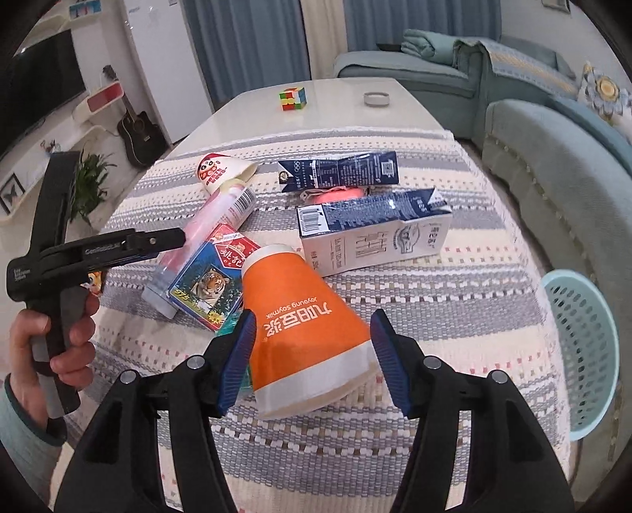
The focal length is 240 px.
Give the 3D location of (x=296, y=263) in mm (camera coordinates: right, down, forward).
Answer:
(-14, 5, 183)

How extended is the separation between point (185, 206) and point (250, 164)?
0.121 meters

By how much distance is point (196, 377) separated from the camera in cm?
6.7

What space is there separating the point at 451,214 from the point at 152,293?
276mm

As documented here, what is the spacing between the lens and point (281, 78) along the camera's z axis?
170.7 cm

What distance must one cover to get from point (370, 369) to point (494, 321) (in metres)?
0.133

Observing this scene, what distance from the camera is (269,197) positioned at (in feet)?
1.028

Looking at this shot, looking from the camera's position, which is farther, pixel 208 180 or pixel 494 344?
pixel 208 180

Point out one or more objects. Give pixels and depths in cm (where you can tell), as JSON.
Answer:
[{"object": "bare table", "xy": [335, 113], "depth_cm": 51.4}, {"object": "basket", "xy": [580, 355]}, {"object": "striped cloth", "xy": [455, 327], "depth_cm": 17.4}, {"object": "white ring", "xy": [377, 98]}, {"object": "orange cup", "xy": [312, 327], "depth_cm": 14.3}]

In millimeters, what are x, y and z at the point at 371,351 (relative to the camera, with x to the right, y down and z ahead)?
(33, 57, 136)

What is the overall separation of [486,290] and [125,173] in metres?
2.175

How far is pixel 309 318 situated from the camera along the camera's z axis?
148 millimetres

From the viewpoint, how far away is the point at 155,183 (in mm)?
416

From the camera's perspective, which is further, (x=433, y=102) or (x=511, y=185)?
(x=433, y=102)

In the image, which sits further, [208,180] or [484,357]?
[208,180]

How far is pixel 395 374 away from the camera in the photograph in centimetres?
7.9

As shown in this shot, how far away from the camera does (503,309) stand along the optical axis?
172mm

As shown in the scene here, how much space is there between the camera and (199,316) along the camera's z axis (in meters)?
0.184
